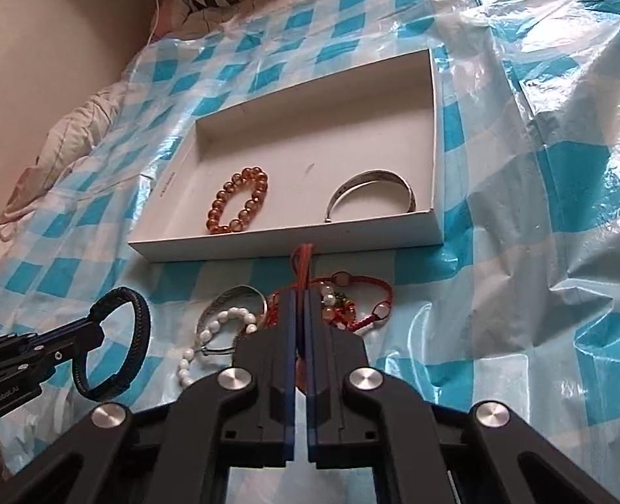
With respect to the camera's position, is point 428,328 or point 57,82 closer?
point 428,328

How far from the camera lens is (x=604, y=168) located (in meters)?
0.185

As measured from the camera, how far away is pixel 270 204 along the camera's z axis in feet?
1.152

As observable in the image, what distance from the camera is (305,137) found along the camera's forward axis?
383 mm

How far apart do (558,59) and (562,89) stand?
5.0cm

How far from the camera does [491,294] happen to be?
20.2 cm

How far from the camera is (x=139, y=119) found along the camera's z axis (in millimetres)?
709

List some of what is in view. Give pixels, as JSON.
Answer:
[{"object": "amber bead bracelet", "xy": [237, 200]}, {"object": "red cord bracelet", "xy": [303, 257]}, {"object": "black braided bracelet", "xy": [141, 333]}, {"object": "white bead bracelet", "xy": [213, 333]}, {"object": "silver bangle", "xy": [369, 190]}]

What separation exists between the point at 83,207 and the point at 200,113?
23.2cm

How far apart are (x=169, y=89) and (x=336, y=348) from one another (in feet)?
2.478

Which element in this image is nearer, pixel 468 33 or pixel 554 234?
pixel 554 234

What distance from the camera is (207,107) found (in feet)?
1.924

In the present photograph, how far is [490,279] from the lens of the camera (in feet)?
0.677

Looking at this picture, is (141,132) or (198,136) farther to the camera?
(141,132)

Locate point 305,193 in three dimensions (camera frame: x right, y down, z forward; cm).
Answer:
(-0.4, -4.9, 33.6)

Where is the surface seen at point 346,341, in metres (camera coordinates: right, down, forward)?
(0.009, 0.023, 0.100)

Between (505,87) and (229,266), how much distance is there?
25.8cm

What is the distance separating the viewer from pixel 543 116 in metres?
0.212
